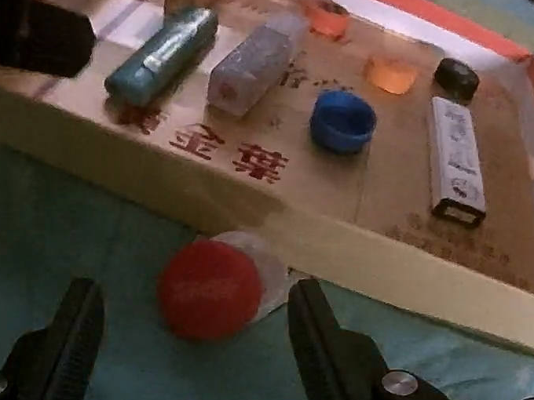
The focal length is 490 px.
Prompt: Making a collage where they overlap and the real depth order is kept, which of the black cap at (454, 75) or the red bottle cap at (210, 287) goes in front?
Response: the red bottle cap

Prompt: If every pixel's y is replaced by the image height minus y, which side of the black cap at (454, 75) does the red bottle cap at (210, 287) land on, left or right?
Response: left

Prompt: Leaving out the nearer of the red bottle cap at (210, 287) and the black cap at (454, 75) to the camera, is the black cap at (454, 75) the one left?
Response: yes

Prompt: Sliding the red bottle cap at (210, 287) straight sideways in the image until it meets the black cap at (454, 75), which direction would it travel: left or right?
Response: right

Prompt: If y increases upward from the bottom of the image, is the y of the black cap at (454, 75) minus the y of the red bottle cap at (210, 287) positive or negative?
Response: positive

